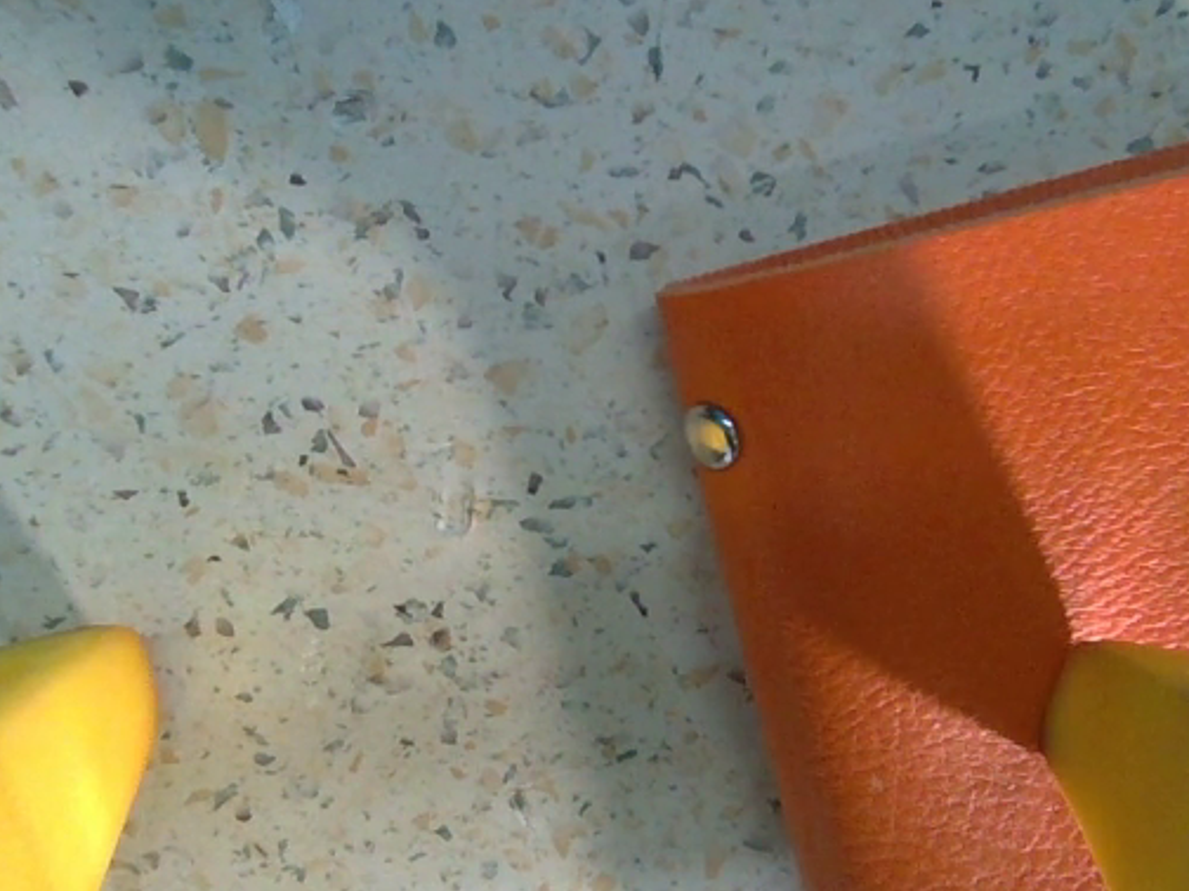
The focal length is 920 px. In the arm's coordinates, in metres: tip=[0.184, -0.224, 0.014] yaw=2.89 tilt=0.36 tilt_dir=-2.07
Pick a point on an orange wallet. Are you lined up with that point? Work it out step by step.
Orange wallet: pixel (1041, 418)
Where the gripper would land: (599, 656)
Offset right in the image: about 0.039 m
Offset up in the image: about 0.030 m
Image right, in the arm's axes = (cos(yaw), sin(yaw)) = (cos(2.89), sin(2.89)) = (-0.969, 0.249)
Image up, in the arm's axes = (-sin(yaw), cos(yaw)) = (-0.249, -0.969)
Move = offset right * image right + offset up * image up = 0.039 * (-0.969, 0.249) + 0.030 * (-0.249, -0.969) = (-0.045, -0.019) m
Goal = tip + move = (0.184, -0.224) + (-0.045, -0.019) = (0.139, -0.243) m
Distance to move = sqrt((-0.045)^2 + (-0.019)^2) = 0.049 m
Lined up (within 0.02 m)? 0.049 >= 0.02, so no
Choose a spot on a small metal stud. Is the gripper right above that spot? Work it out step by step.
Small metal stud: pixel (711, 430)
Where the gripper would land: (599, 656)
Offset right in the image: about 0.009 m
Offset up in the image: about 0.028 m
Image right, in the arm's axes = (cos(yaw), sin(yaw)) = (cos(2.89), sin(2.89)) = (-0.969, 0.249)
Image up, in the arm's axes = (-sin(yaw), cos(yaw)) = (-0.249, -0.969)
Move = offset right * image right + offset up * image up = 0.009 * (-0.969, 0.249) + 0.028 * (-0.249, -0.969) = (-0.016, -0.025) m
Goal = tip + move = (0.184, -0.224) + (-0.016, -0.025) = (0.168, -0.249) m
Distance to move = sqrt((-0.016)^2 + (-0.025)^2) = 0.030 m
Lined up (within 0.02 m)? 0.030 >= 0.02, so no
